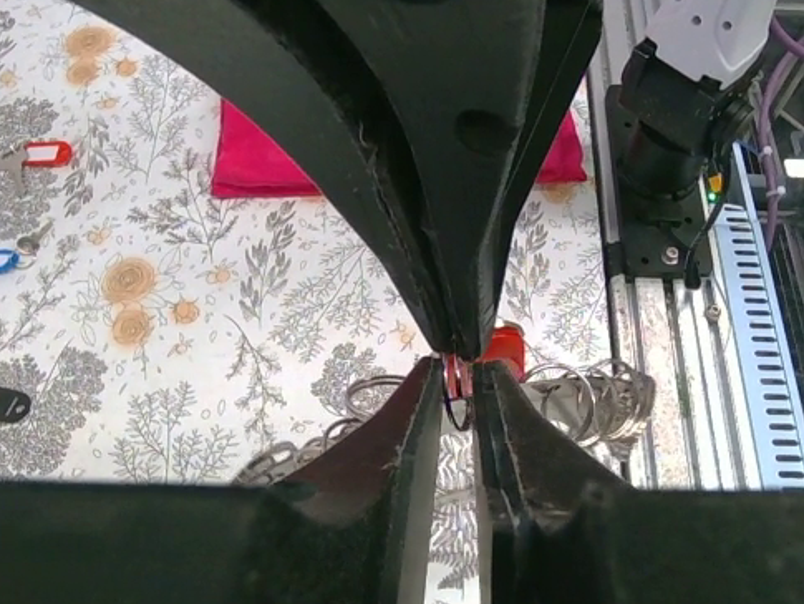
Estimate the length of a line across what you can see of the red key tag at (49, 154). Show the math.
Actual span: about 3.8 cm
Edges: (29, 154), (72, 154)
Span in pixels = 72 - 29 = 43 px
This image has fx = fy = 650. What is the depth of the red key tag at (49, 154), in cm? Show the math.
Distance = focal length * actual span / span in pixels = 650 * 3.8 / 43 = 57.4 cm
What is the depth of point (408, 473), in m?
0.081
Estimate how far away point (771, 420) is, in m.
0.456
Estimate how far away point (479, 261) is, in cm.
11.8
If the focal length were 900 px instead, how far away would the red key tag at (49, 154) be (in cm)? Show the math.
Distance = focal length * actual span / span in pixels = 900 * 3.8 / 43 = 79.5 cm
